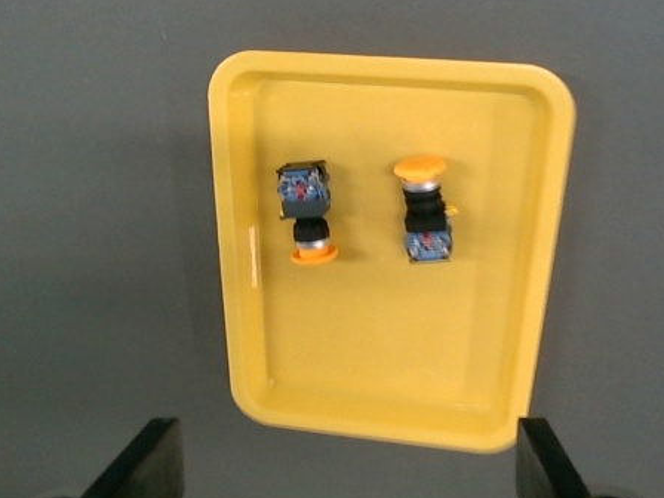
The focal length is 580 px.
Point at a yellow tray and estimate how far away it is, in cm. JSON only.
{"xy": [366, 344], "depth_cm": 52.2}
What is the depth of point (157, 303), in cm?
54.1
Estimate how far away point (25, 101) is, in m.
0.49
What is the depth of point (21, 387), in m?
0.61
